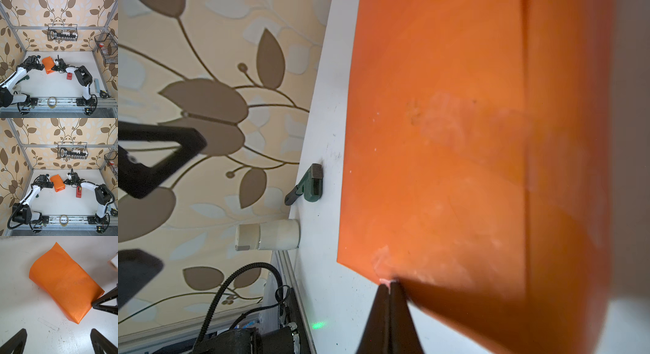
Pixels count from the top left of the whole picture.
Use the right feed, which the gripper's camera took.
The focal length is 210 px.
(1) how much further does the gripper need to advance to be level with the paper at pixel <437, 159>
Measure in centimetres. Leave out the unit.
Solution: 1.5
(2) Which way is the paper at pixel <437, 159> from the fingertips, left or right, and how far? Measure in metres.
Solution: right: 0.021
